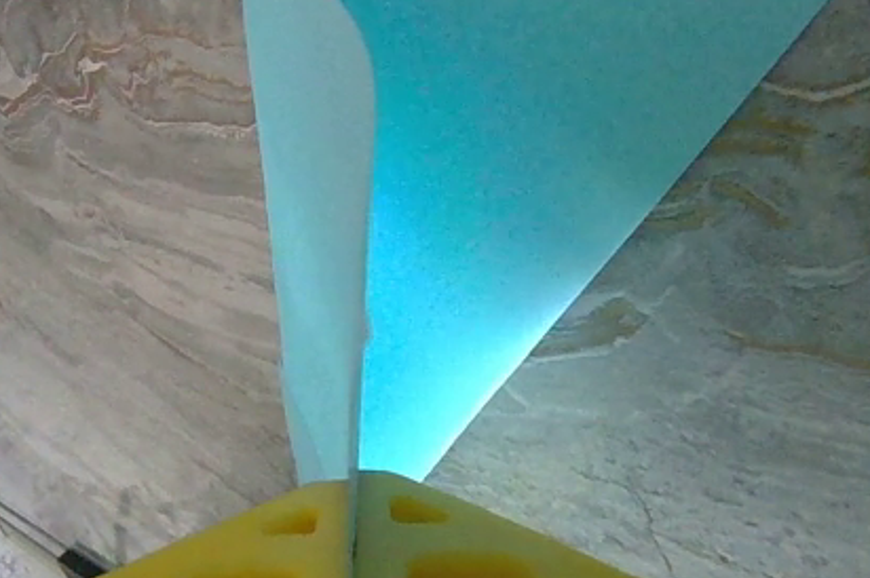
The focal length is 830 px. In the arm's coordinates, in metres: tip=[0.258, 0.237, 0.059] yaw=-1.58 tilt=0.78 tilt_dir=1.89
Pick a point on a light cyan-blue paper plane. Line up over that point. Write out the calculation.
Light cyan-blue paper plane: at (482, 104)
Going straight down, the gripper lands at: (541, 324)
Gap right in the picture ≈ -0.012 m
Gap up in the picture ≈ 0.032 m
Picture right, in the arm's axes = (cos(yaw), sin(yaw)) = (cos(-1.58), sin(-1.58)) = (-0.009, -1.000)
Picture up, in the arm's axes = (-sin(yaw), cos(yaw)) = (1.000, -0.009)
Move = gap right × picture right + gap up × picture up = -0.012 × (-0.009, -1.000) + 0.032 × (1.000, -0.009) = (0.032, 0.012) m
Target = tip + move = (0.258, 0.237) + (0.032, 0.012) = (0.290, 0.249) m
Length of the move = √(0.032² + 0.012²) = 0.034 m
Lined up before moving (within 0.02 m)? 0.034 ≥ 0.02, so no
